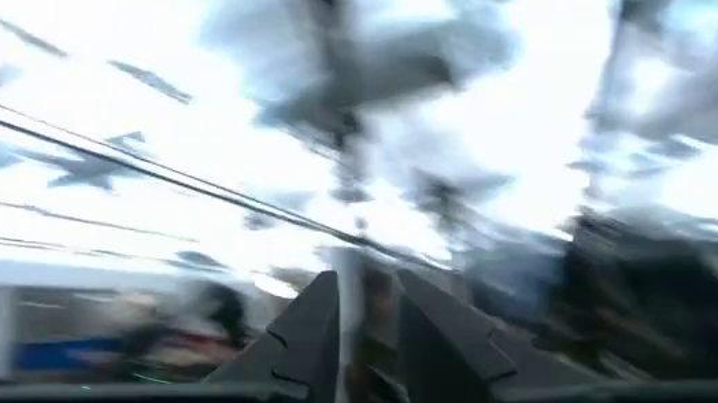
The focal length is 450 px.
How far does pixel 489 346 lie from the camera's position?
70 mm

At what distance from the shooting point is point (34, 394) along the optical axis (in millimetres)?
31

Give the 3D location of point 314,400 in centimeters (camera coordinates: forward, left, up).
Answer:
(5.8, 0.6, -2.7)

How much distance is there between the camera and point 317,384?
2.33 inches

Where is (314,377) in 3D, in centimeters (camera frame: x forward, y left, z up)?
(5.9, 0.6, -2.4)

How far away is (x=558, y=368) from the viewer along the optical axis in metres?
0.065

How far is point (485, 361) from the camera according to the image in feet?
0.218

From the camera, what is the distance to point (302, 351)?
0.209 ft

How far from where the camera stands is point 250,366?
0.192 ft

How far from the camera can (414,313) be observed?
90mm

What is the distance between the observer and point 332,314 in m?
0.079
